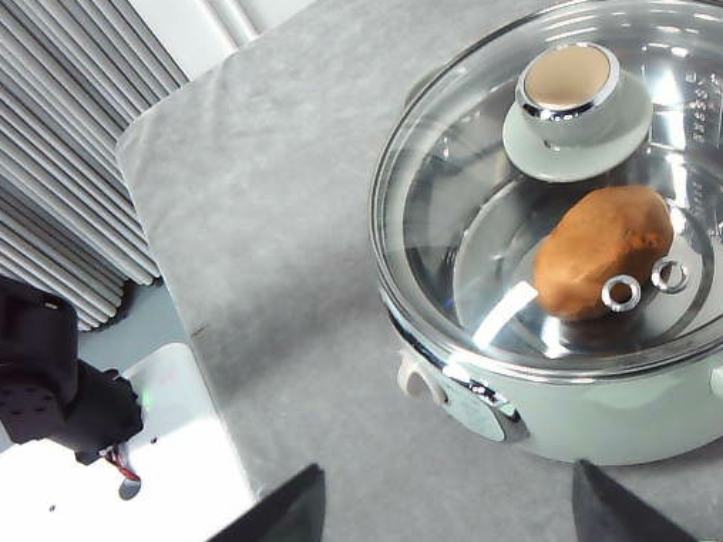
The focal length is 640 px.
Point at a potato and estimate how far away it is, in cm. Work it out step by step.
Location: (615, 232)
Edge pixels: (538, 300), (663, 201)
Size in the image = √((663 − 538)² + (300 − 201)²) = 159 px
Physical size ≈ 8.9 cm
Distance from the camera = focal length × physical size / size in the image = 640 × 8.9 / 159 = 35.8 cm
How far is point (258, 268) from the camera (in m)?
0.56
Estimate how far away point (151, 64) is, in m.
1.36
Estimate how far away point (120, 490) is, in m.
0.49
